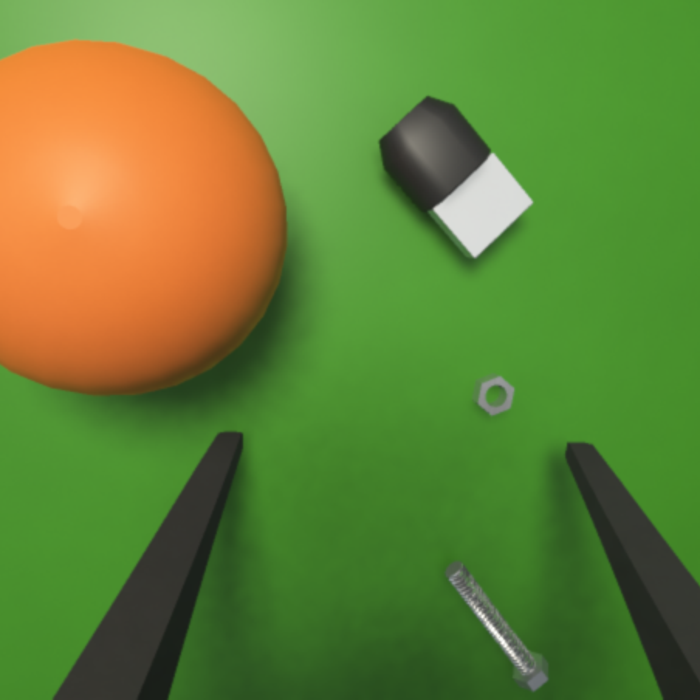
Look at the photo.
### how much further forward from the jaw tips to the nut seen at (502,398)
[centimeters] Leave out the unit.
1.7

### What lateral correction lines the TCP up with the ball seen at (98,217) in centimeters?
left 4.9

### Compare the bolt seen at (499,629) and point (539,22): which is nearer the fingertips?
bolt seen at (499,629)

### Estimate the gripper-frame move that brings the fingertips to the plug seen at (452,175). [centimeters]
right 1.1, up 6.4, forward 1.9

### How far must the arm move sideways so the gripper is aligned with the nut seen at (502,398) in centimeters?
right 2.8

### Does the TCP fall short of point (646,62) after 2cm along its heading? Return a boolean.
true

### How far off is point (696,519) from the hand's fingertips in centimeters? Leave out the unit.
10.2

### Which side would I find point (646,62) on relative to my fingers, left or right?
right

